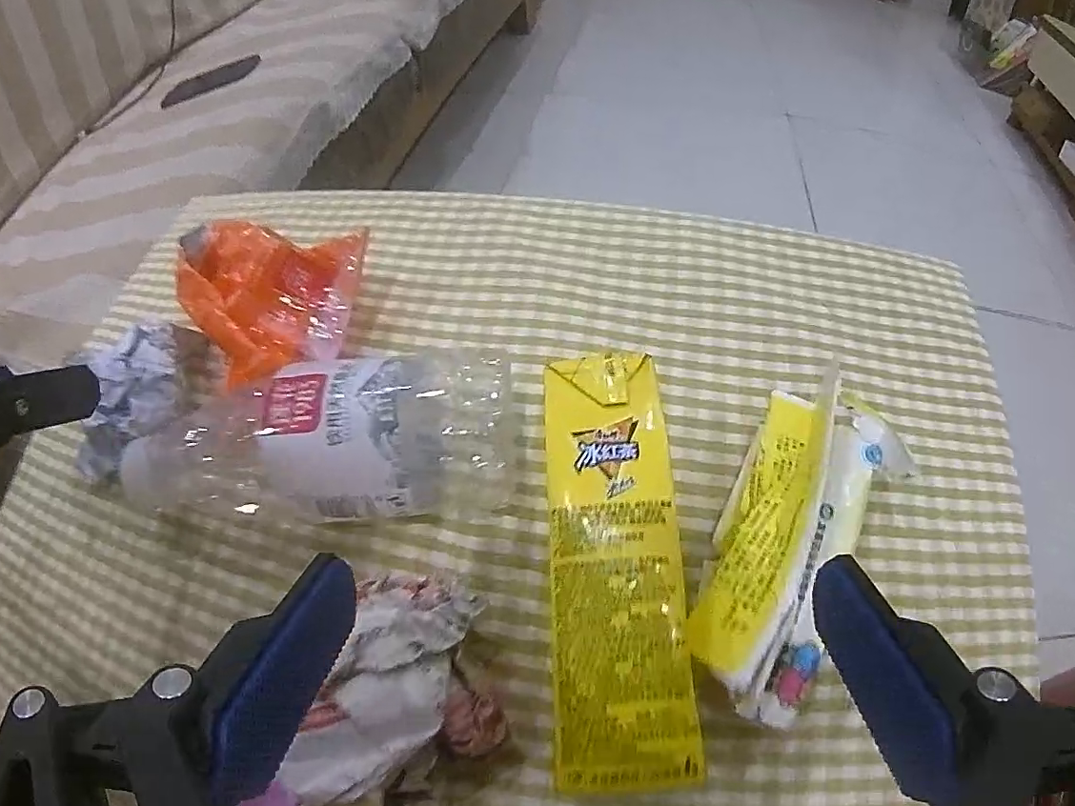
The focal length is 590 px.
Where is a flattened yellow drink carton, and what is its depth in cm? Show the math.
Location: (618, 571)
Endpoints: (548, 578), (683, 567)
Apparent span = √((683 - 548)² + (578 - 567)²) = 135 px
Real span ≈ 3.5 cm
Distance from the camera = focal length × real span / apparent span = 590 × 3.5 / 135 = 15.3 cm
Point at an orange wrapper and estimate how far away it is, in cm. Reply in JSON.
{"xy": [266, 302], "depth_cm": 24.3}
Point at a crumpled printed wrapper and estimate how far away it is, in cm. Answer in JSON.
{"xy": [395, 685], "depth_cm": 13.6}
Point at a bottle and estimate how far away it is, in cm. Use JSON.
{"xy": [328, 440], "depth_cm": 17.5}
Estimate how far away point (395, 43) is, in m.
0.732
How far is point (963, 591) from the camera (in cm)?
19.4
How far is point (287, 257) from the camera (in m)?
0.247
